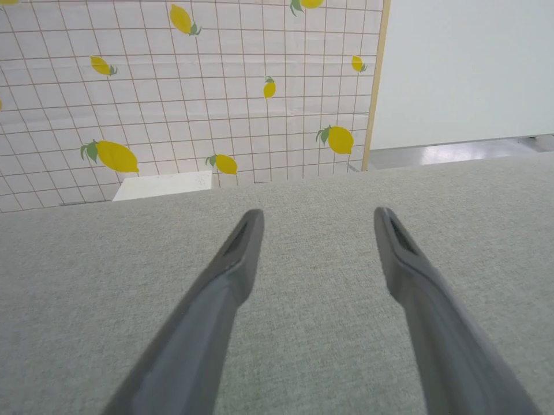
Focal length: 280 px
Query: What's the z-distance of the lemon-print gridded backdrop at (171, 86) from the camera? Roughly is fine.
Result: I'd estimate 26 in.
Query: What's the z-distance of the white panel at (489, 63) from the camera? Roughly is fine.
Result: I'd estimate 37 in.
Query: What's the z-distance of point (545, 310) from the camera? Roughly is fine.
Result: I'd estimate 6 in.
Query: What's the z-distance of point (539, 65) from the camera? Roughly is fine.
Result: I'd estimate 39 in.
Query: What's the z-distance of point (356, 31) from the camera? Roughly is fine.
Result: I'd estimate 26 in.
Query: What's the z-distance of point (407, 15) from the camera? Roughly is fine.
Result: I'd estimate 32 in.
